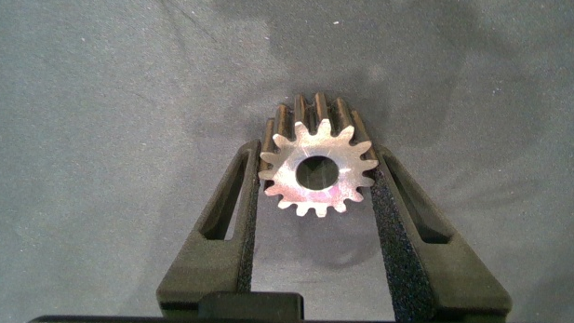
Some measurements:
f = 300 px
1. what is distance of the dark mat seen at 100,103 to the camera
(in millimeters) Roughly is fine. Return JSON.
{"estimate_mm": 123}
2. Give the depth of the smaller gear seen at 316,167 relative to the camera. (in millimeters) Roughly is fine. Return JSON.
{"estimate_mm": 116}
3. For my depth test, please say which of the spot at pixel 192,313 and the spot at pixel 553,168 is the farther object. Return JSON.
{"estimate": "spot at pixel 553,168"}
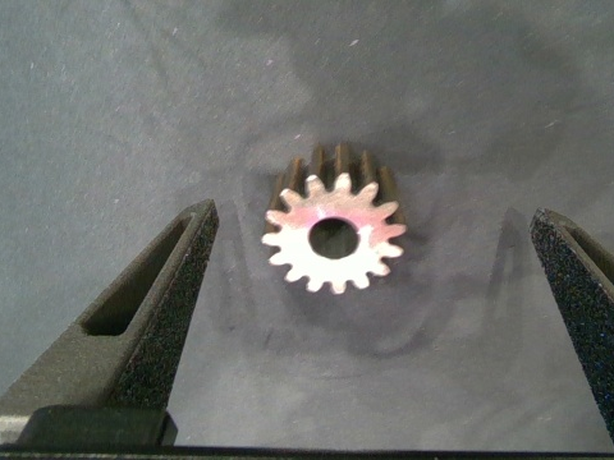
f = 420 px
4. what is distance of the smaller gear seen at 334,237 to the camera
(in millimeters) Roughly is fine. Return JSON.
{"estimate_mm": 131}
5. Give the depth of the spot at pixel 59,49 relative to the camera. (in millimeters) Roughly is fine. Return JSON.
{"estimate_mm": 122}
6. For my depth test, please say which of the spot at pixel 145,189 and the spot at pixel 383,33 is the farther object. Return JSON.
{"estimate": "spot at pixel 145,189"}
